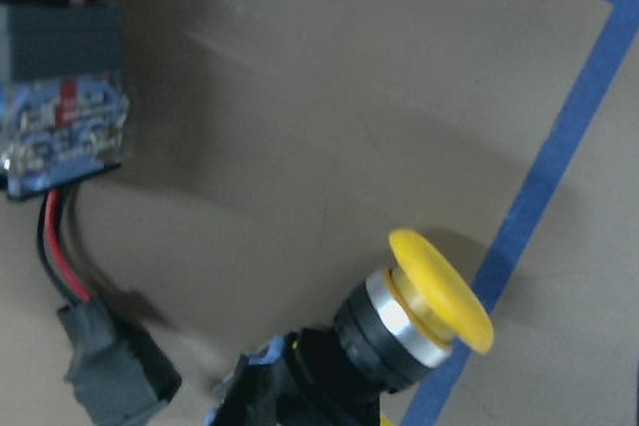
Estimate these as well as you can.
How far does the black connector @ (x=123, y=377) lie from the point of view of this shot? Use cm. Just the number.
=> 15.5
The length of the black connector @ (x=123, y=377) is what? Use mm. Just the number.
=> 35
